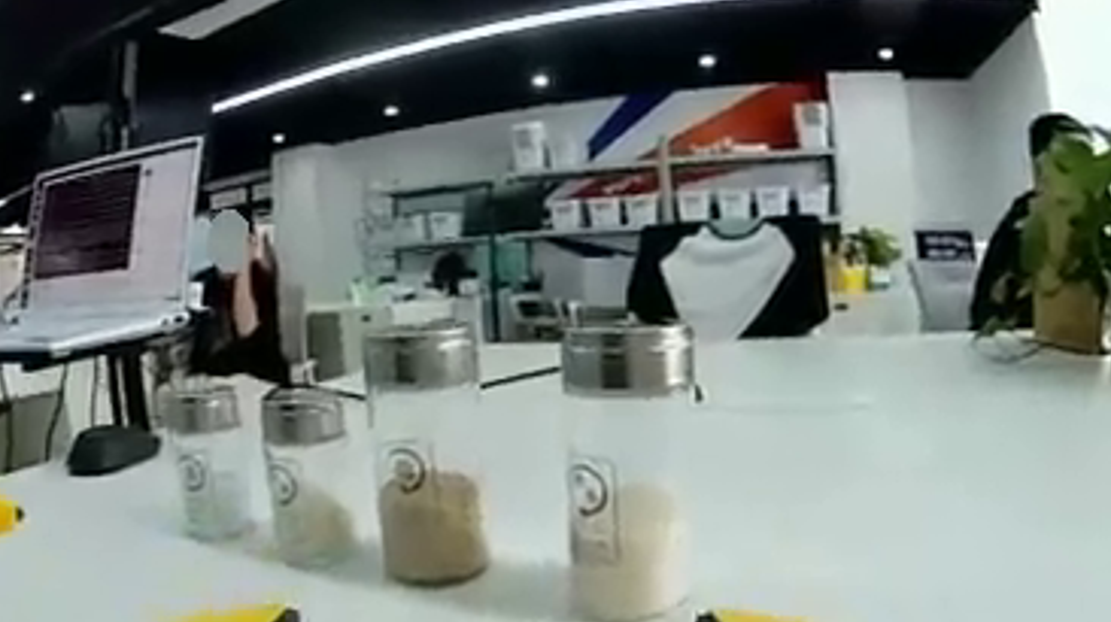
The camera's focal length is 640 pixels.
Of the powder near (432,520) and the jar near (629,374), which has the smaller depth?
The closer one is the jar.

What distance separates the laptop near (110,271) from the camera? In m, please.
The laptop near (110,271) sits about 0.781 m away.

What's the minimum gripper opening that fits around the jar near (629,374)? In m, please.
0.042 m wide.

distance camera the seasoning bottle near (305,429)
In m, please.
Approximately 0.314 m.

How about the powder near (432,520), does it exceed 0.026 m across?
Yes.

